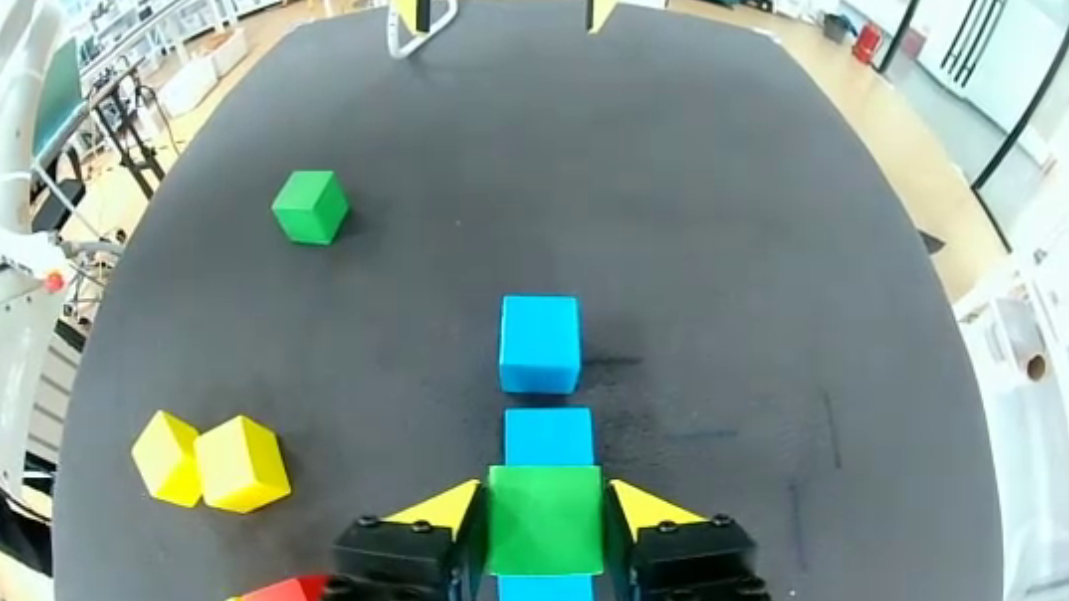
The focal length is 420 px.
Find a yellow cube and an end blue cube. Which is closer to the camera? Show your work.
Yellow cube: pixel (239, 458), depth ≈ 12.2 cm
End blue cube: pixel (540, 357), depth ≈ 15.3 cm
Depths: 12.2 < 15.3
Closer to the camera: yellow cube
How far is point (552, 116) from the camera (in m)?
0.269
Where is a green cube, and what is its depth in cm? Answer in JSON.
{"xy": [544, 508], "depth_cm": 10.5}
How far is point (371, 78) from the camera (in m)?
0.298
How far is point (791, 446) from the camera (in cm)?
16.5
